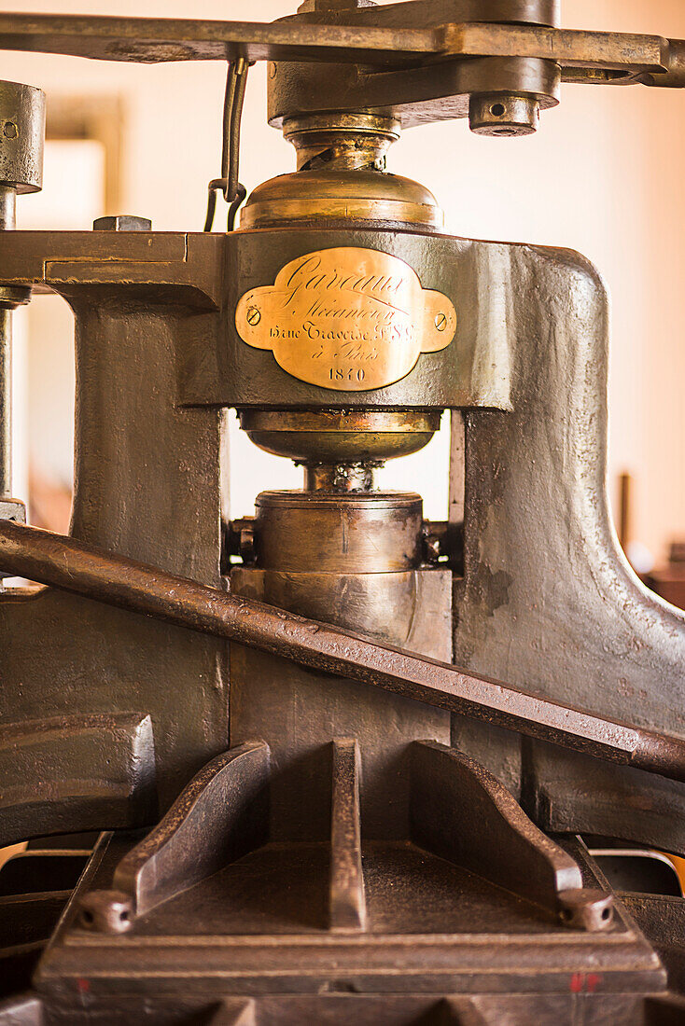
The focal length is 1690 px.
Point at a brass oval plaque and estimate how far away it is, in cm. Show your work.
Position in the image: (346, 318)
Edges: (235, 316), (455, 322)
Size in pixels = √((455 - 235)² + (322 - 316)²) = 220 px
True size ≈ 17.2 cm
Distance = focal length · true size / size in pixels = 1690 · 17.2 / 220 = 132.1 cm
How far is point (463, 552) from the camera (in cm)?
139.6
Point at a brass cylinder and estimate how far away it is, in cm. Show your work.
Position in the image: (337, 533)
Edges: (255, 531), (419, 533)
Size in pixels = √((419 - 255)² + (533 - 531)²) = 164 px
True size ≈ 13.4 cm
Distance = focal length · true size / size in pixels = 1690 · 13.4 / 164 = 138.1 cm
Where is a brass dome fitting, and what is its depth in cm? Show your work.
Position in the image: (341, 177)
Edges: (248, 196), (427, 190)
Size in pixels = √((427 - 248)² + (196 - 190)²) = 179 px
True size ≈ 14.5 cm
Distance = focal length · true size / size in pixels = 1690 · 14.5 / 179 = 136.9 cm
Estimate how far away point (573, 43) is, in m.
1.33
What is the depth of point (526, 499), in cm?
138.5
